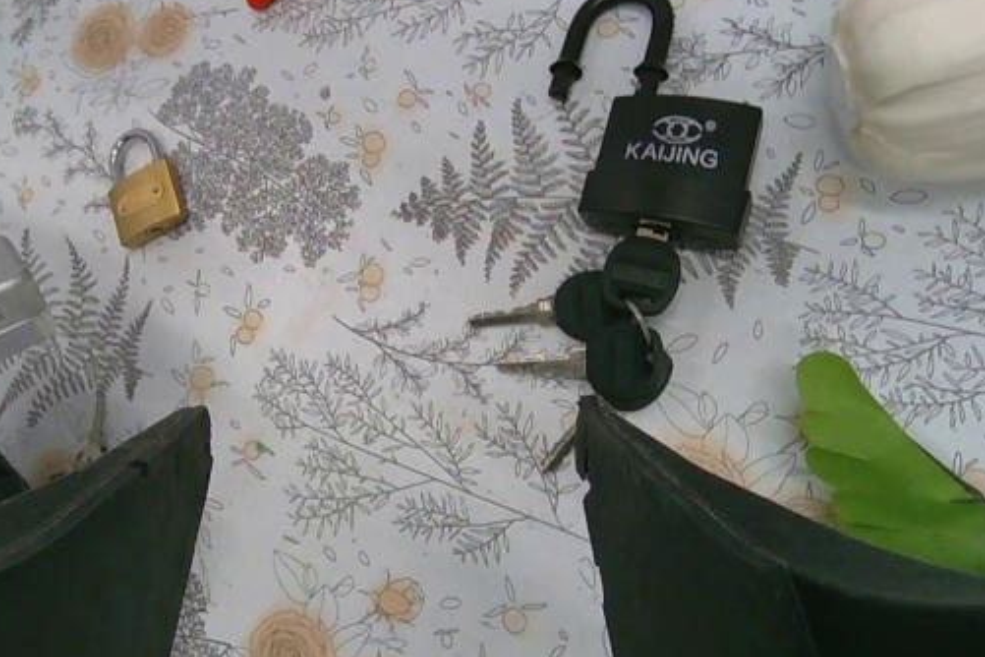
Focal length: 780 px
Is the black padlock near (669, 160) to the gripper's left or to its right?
right

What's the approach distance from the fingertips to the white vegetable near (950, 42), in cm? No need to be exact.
Something like 11 cm.

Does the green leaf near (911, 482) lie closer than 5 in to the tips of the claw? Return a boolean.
false

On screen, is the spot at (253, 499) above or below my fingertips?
In the 2D image, the spot at (253, 499) is below the fingertips.

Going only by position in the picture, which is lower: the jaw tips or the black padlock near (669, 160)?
In the picture, the jaw tips appear lower than the black padlock near (669, 160).

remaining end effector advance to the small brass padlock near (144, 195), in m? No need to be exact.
0.20 m or so.

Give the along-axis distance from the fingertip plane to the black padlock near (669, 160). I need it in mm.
The black padlock near (669, 160): 136 mm.

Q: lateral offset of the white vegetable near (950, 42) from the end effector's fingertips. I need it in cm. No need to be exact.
Estimate: 15 cm right.

